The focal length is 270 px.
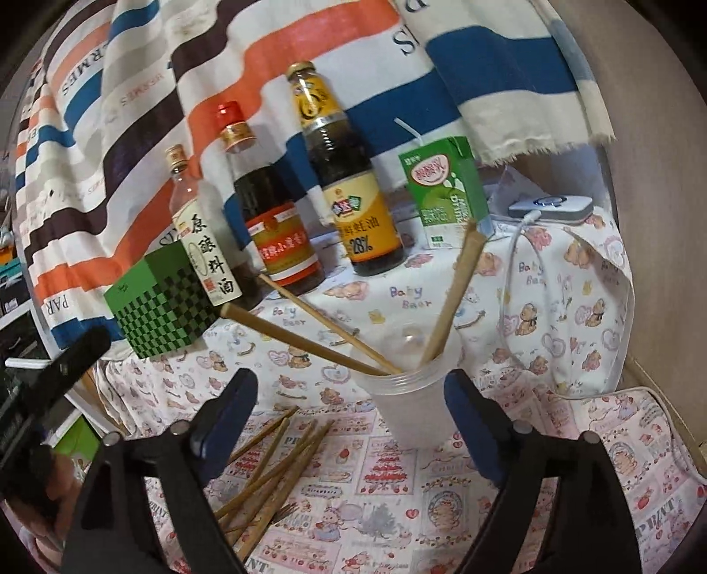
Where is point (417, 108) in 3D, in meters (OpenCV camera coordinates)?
(0.071, -0.204, 0.234)

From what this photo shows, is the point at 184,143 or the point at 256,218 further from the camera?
the point at 184,143

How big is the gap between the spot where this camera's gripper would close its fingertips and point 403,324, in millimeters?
146

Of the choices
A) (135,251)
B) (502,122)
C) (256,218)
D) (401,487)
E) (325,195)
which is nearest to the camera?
(502,122)

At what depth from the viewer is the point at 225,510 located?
0.20m

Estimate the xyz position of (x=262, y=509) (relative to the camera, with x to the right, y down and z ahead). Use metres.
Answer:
(-0.090, 0.213, 0.200)

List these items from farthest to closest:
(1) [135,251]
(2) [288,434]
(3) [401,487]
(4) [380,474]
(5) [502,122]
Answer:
(1) [135,251] → (2) [288,434] → (4) [380,474] → (3) [401,487] → (5) [502,122]

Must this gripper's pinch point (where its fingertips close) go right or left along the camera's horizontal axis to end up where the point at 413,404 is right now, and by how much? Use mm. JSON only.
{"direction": "right", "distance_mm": 46}

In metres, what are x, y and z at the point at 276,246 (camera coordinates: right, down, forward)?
(-0.082, -0.057, 0.286)

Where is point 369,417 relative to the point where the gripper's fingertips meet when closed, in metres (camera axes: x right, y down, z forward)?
(0.019, 0.101, 0.163)

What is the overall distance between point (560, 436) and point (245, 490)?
0.32 meters

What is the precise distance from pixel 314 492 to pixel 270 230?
276mm

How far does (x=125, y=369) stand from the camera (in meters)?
0.42

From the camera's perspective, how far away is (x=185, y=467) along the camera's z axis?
5.1cm

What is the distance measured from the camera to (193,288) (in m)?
0.33

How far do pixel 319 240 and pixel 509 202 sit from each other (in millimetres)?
263

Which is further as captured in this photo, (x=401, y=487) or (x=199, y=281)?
(x=199, y=281)

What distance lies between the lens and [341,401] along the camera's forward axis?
1.080 feet

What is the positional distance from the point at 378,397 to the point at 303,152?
0.840 feet

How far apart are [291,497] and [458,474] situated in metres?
0.16

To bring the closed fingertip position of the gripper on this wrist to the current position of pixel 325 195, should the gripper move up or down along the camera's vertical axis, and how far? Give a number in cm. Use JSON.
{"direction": "up", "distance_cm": 13.8}

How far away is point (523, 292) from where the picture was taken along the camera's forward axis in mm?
234

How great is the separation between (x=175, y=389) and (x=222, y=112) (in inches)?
17.60

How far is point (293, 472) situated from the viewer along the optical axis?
9.53 inches

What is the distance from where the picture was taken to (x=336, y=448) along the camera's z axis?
0.855 feet

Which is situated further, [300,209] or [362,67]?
[300,209]

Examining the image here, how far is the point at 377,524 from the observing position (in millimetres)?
160
